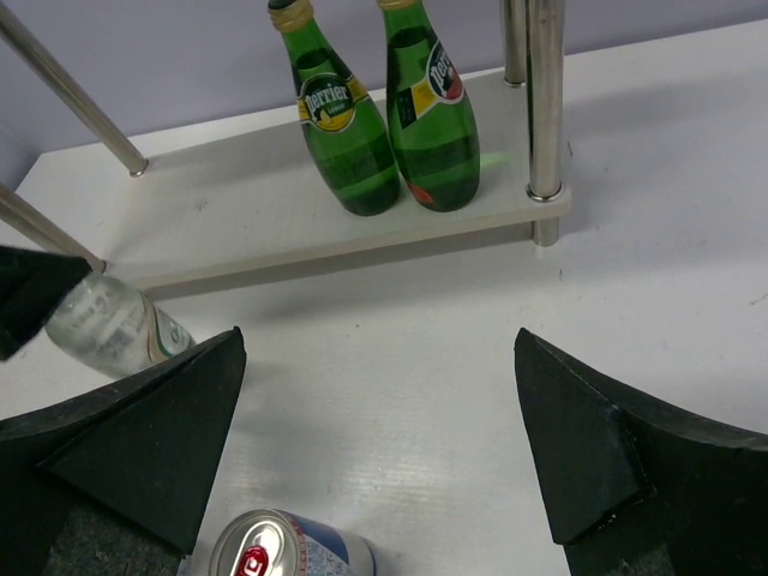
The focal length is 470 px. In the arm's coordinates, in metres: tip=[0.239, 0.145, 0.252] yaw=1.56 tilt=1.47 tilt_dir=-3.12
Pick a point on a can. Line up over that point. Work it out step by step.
Can: pixel (268, 543)
Going straight down, the gripper lands at: (484, 488)
Offset right in the image ~ -0.096 m
Offset up in the image ~ -0.045 m
Image right, in the arm's axes = (cos(yaw), sin(yaw)) = (cos(1.56), sin(1.56)) = (0.011, 1.000)
Image up, in the arm's axes = (-sin(yaw), cos(yaw)) = (-1.000, 0.011)
Move = offset right * image right + offset up * image up = -0.096 * (0.011, 1.000) + (-0.045) * (-1.000, 0.011) = (0.044, -0.096) m
New position = tip + move = (0.239, 0.145) + (0.044, -0.096) = (0.283, 0.049) m
Distance to move = sqrt(0.044**2 + (-0.096)**2) = 0.106 m
Already lined up (within 0.02 m)? 0.106 >= 0.02, so no
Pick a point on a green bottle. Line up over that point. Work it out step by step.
Green bottle: pixel (342, 125)
Going straight down, the gripper lands at: (484, 488)
Offset right in the image ~ -0.061 m
Offset up in the image ~ 0.228 m
Image right, in the arm's axes = (cos(yaw), sin(yaw)) = (cos(1.56), sin(1.56)) = (0.011, 1.000)
Image up, in the arm's axes = (-sin(yaw), cos(yaw)) = (-1.000, 0.011)
Move = offset right * image right + offset up * image up = -0.061 * (0.011, 1.000) + 0.228 * (-1.000, 0.011) = (-0.229, -0.058) m
New position = tip + move = (0.239, 0.145) + (-0.229, -0.058) = (0.010, 0.087) m
Distance to move = sqrt((-0.229)**2 + (-0.058)**2) = 0.236 m
Already lined up (within 0.02 m)? 0.236 >= 0.02, so no
